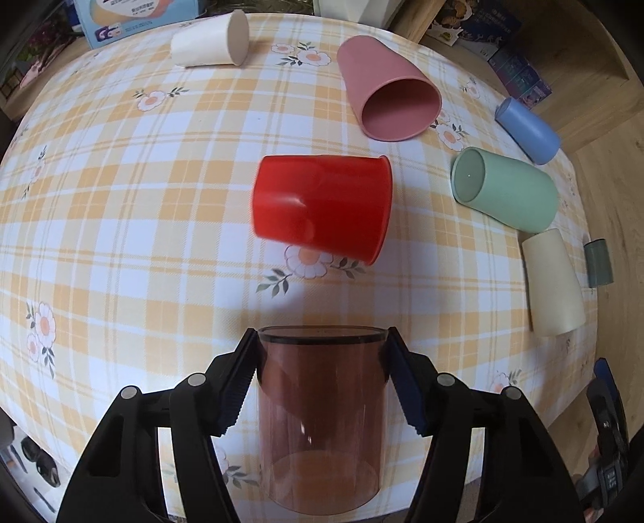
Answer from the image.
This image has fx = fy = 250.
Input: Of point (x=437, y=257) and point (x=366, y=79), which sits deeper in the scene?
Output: Point (x=437, y=257)
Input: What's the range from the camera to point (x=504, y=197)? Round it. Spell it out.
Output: Sixteen centimetres
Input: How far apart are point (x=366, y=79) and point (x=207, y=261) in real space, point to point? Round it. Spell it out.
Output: Seventeen centimetres
